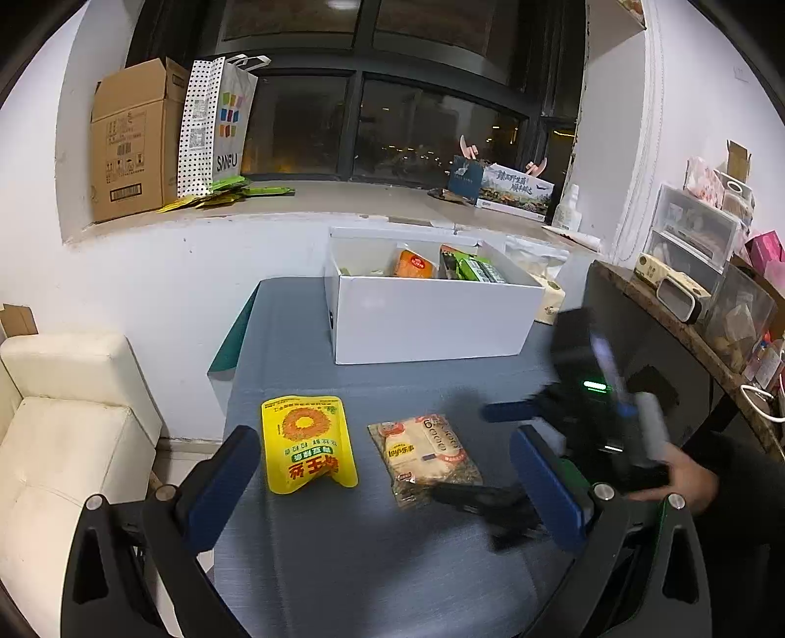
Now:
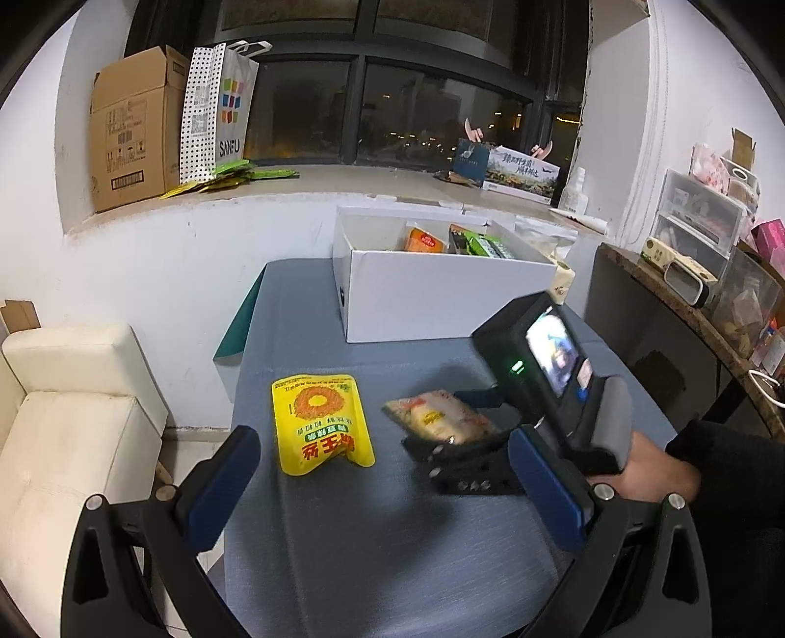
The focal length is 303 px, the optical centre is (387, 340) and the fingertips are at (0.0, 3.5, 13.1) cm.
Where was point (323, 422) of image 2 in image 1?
[309, 443]
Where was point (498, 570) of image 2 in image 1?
[476, 588]
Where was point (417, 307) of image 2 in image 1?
[404, 331]
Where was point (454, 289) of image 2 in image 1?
[440, 313]
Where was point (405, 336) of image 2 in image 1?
[393, 358]
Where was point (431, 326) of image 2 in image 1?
[418, 348]
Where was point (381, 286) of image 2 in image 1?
[369, 311]
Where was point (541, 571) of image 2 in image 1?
[521, 590]
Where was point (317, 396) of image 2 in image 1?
[304, 418]
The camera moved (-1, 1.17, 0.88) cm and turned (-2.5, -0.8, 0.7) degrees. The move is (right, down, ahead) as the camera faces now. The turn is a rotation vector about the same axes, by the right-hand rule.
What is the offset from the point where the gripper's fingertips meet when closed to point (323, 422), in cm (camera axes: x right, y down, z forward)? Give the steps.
Same point in image 1: (309, 443)
Lens distortion: small
With the camera's turn undone = (309, 443) rotated by (2.5, 0.8, -0.7) degrees = (316, 429)
Shift in x = 316 - 323 = -7 px, too small to triangulate
Depth by eye ≈ 24.5 cm
Right of the camera ≈ -5.4 cm
Down from the camera ≈ 6.9 cm
From the fingertips = (right, down, depth) - fingertips = (-5.4, 6.9, 24.5) - (0.0, 3.5, 13.1) = (-5.4, 3.4, 11.4) cm
Between the fingers? no
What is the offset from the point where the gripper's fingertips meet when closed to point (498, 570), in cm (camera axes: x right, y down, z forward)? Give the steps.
Same point in image 1: (476, 588)
Lens distortion: too large to triangulate
Depth by eye ≈ 17.2 cm
Right of the camera ≈ 8.6 cm
Down from the camera ≈ 17.9 cm
From the fingertips = (right, down, depth) - fingertips = (8.6, 17.9, 17.2) - (0.0, 3.5, 13.1) = (8.6, 14.4, 4.1) cm
Between the fingers? no
